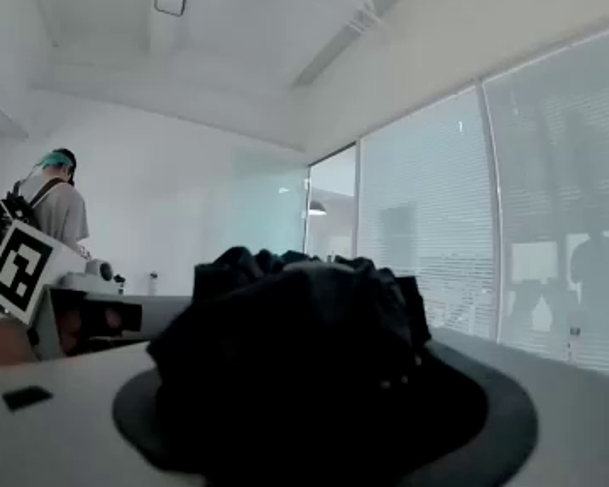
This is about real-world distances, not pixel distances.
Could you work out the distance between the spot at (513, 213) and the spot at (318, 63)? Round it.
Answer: 2.9 m
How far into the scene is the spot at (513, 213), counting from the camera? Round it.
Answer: 1.0 m
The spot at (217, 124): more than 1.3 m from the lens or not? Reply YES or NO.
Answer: YES
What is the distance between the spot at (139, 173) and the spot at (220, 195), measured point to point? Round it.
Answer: 0.8 m
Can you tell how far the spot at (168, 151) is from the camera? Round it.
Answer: 2.4 m
